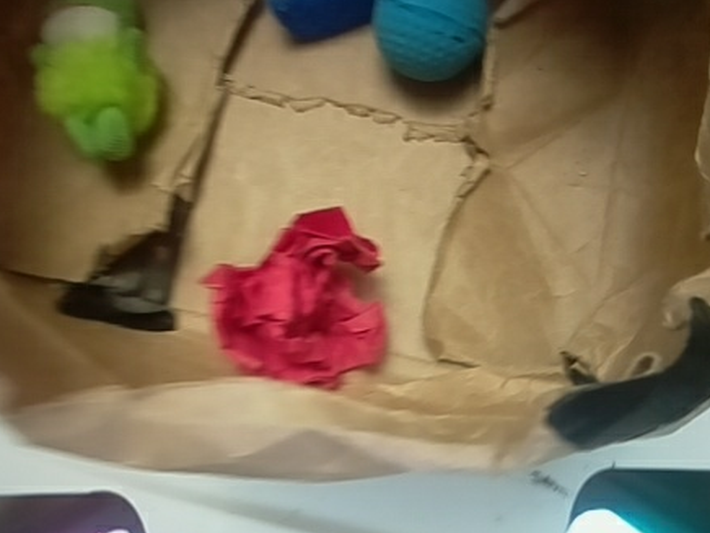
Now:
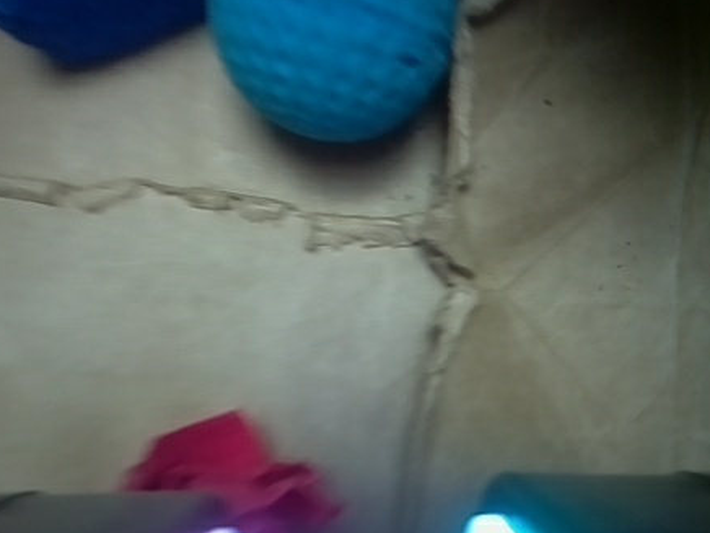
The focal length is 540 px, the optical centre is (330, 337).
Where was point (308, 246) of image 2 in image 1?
[405, 138]
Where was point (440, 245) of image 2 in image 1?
[472, 137]
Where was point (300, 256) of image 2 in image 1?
[400, 143]
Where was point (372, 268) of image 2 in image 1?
[437, 152]
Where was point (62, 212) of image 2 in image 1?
[284, 110]
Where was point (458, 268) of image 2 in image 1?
[481, 150]
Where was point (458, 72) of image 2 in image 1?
[487, 49]
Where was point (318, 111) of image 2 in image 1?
[414, 60]
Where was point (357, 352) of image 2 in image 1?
[423, 195]
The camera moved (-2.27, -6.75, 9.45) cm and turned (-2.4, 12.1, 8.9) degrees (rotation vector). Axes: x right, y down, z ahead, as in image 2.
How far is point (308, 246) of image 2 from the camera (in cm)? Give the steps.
Same point in image 1: (405, 138)
Lens distortion: small
Without the rotation = (405, 138) rotated by (2.4, -12.1, -8.9) degrees = (257, 112)
Disparity in y = 112 - 246 = -134 px
Pixels from centre = 112 - 337 = -225 px
Depth = (focal length * move down - pixels from centre * move ahead) / disparity = (540 * (-6.75) - (-225) * 9.45) / (-134) = (-3645 - (-2126.25)) / (-134) = -1518.75 / (-134) = 11.3 cm
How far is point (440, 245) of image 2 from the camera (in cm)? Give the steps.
Same point in image 1: (472, 137)
Lens distortion: small
Without the rotation = (472, 137) rotated by (2.4, -12.1, -8.9) degrees = (323, 106)
Disparity in y = 106 - 245 = -139 px
Pixels from centre = 106 - 337 = -231 px
Depth = (focal length * move down - pixels from centre * move ahead) / disparity = (540 * (-6.75) - (-231) * 9.45) / (-139) = (-3645 - (-2182.95)) / (-139) = -1462.05 / (-139) = 10.5 cm
